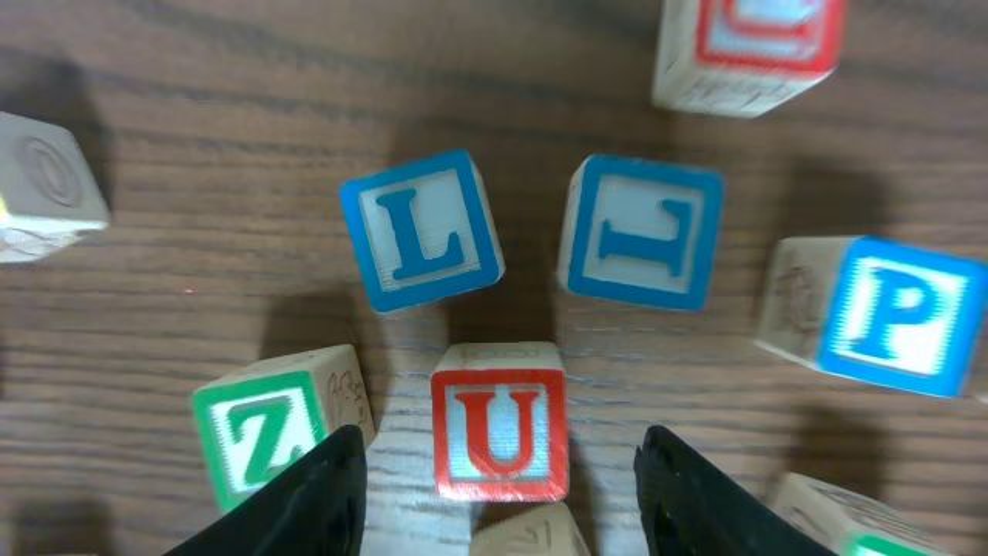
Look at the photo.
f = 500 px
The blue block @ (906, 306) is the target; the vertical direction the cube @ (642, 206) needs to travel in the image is down.
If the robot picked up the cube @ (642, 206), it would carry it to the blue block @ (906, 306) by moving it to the right in the frame.
